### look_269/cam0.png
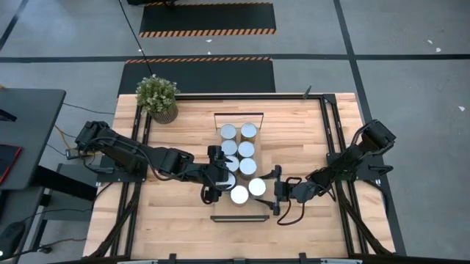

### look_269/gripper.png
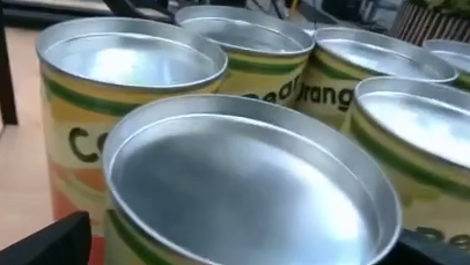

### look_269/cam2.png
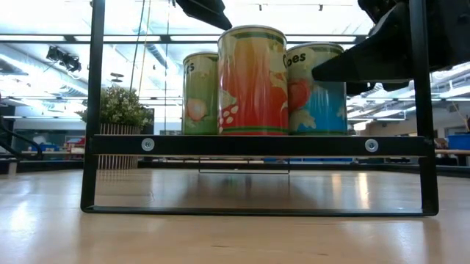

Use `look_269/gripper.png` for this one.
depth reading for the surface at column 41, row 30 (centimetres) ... 52
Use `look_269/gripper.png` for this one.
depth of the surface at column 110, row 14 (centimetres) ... 57
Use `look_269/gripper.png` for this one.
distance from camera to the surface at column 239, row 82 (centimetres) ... 16
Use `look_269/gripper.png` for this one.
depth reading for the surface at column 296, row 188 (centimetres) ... 9
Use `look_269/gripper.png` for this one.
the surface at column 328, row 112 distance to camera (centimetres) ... 18
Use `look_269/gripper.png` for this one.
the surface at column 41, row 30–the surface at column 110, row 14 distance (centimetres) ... 11
